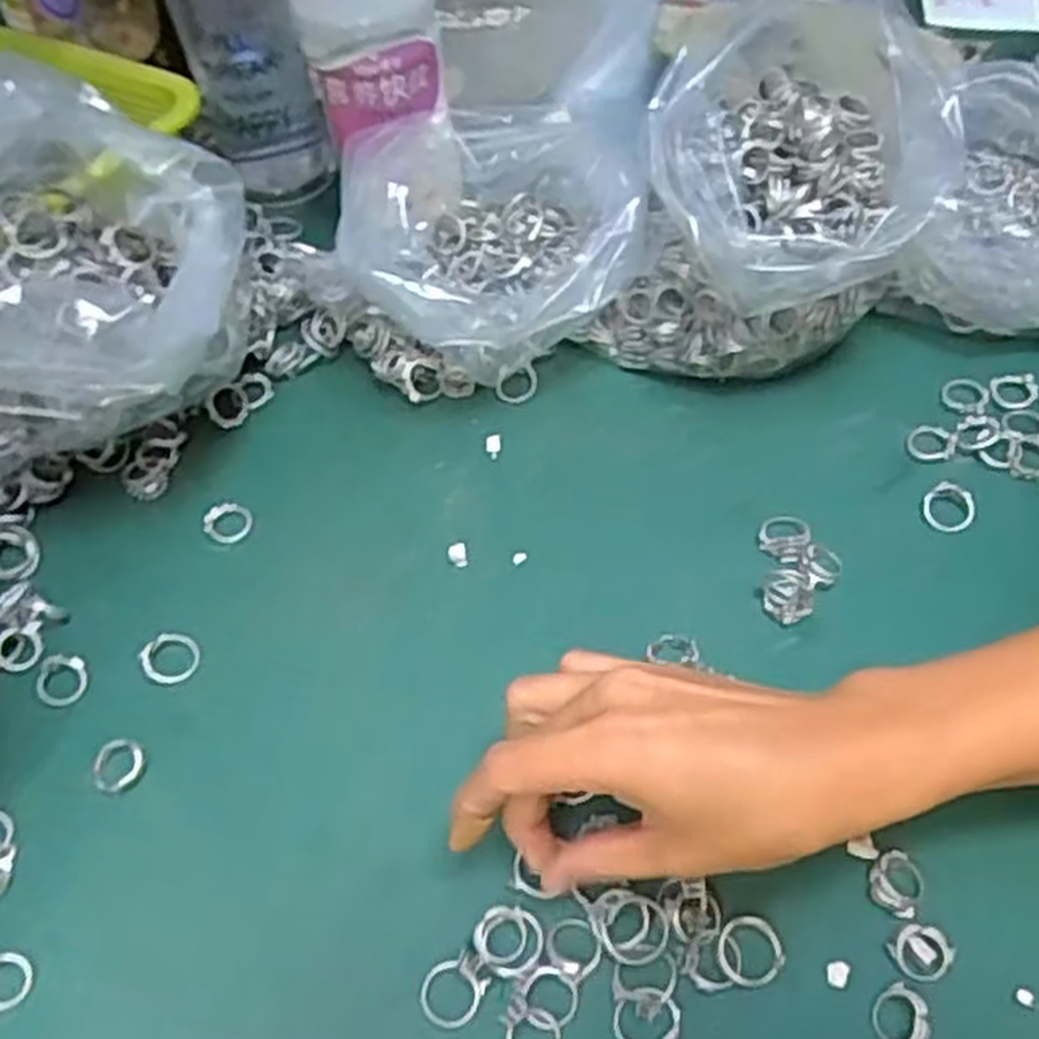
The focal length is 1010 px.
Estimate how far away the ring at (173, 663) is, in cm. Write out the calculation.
Opposite edges: (137, 659), (201, 659)
True span ~ 2.7 cm
Apparent span = 201 - 137 = 64 px
Depth = focal length * true span / apparent span = 1010 * 2.7 / 64 = 42.6 cm
